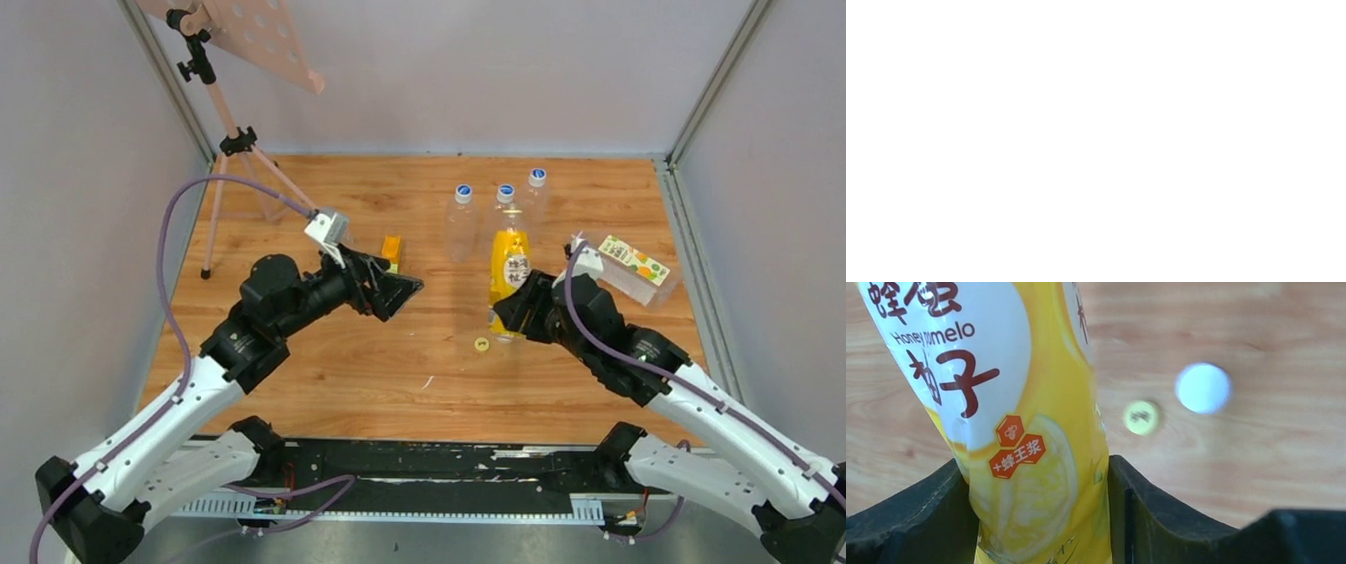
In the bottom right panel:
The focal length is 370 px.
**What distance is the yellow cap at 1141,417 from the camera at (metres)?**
Approximately 0.330 metres

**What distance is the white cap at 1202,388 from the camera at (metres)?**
Approximately 0.300 metres

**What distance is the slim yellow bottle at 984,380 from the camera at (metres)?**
Approximately 0.083 metres

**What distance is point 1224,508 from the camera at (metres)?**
Approximately 0.303 metres

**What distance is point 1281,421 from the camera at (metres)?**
Approximately 0.287 metres

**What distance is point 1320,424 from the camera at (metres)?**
Approximately 0.276 metres

